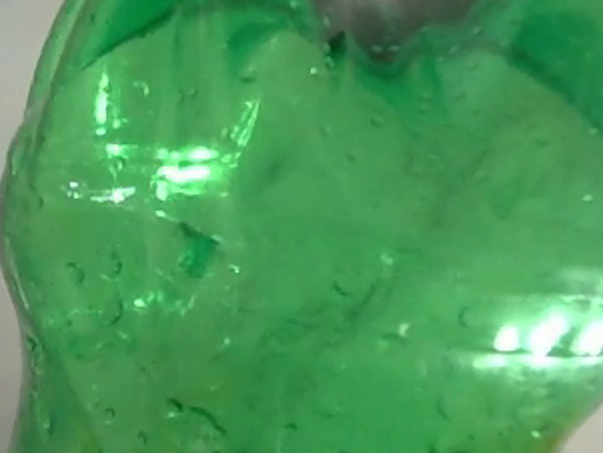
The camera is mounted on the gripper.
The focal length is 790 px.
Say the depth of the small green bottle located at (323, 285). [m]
0.069m

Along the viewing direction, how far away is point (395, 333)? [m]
0.069m

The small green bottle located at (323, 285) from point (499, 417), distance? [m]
0.020m

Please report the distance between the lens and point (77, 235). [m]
0.070m

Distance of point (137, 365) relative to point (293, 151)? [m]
0.023m

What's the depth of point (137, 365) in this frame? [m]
0.068m

